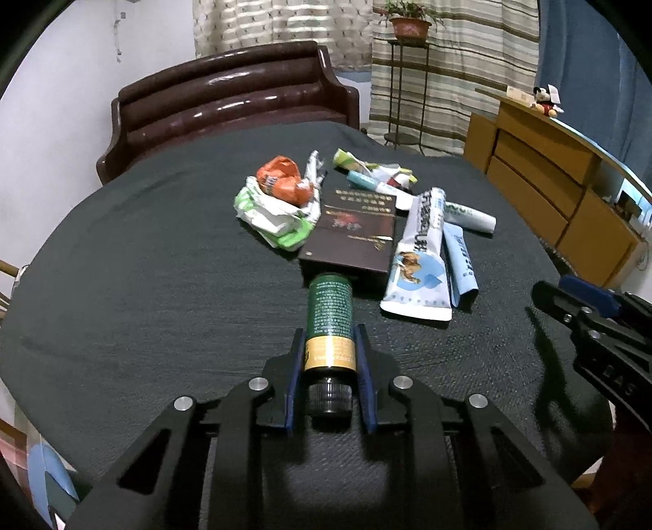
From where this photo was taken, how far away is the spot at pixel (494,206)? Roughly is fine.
About 20 cm
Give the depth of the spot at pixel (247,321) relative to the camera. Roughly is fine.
About 13 cm
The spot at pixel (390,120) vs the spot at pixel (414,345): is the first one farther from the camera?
Yep
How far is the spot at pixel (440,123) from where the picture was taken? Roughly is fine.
About 159 cm
